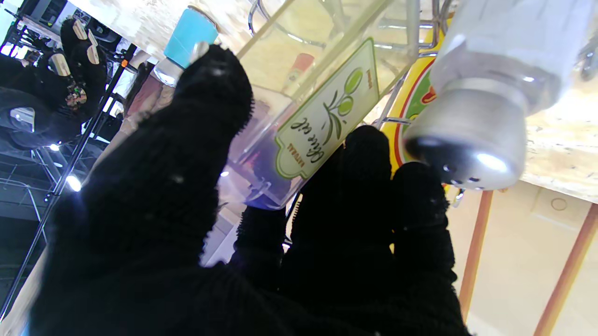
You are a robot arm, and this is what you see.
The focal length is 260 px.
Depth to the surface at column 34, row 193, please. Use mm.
3645 mm
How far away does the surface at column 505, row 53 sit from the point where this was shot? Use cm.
7.5 cm
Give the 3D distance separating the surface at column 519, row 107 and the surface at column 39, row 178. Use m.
5.346 m
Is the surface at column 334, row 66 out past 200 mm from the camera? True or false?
false
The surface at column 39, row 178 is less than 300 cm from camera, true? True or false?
false
